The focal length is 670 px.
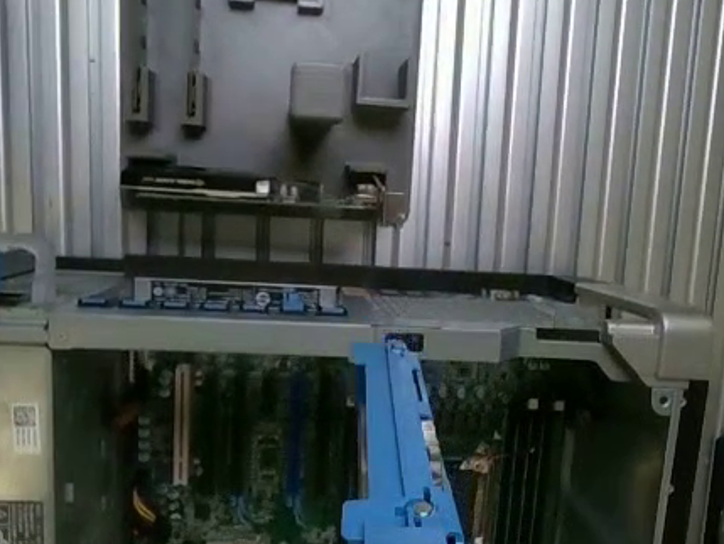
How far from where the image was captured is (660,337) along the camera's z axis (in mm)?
353

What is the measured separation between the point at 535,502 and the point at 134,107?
1.368 feet

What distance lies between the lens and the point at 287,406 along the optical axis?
1.604ft

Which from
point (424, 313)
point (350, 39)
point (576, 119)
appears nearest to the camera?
point (424, 313)

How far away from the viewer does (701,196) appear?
0.522 m

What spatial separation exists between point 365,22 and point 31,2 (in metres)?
0.227

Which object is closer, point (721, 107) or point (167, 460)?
point (167, 460)

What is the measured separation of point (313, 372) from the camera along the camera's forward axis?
0.489 metres

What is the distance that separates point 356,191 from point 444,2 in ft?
0.500

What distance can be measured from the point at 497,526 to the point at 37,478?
0.345m

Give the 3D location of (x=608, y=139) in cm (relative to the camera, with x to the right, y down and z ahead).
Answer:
(18.6, -10.0, 50.9)

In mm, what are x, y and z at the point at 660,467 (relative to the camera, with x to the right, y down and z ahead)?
(168, 110, 369)

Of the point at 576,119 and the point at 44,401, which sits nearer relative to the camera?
the point at 44,401

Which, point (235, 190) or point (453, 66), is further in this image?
point (453, 66)

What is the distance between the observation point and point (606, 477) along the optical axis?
450 mm

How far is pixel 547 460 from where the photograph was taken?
517mm

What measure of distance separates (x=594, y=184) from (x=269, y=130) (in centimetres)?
24.7

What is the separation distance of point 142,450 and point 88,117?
9.37 inches

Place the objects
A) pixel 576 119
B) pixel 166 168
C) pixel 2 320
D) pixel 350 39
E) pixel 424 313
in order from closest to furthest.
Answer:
pixel 2 320 < pixel 424 313 < pixel 166 168 < pixel 350 39 < pixel 576 119

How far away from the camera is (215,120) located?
0.462 metres

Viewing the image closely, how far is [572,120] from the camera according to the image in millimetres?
503

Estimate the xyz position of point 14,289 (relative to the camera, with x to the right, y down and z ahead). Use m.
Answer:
(-0.177, 0.009, 0.333)

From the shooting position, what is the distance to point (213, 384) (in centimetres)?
47.9
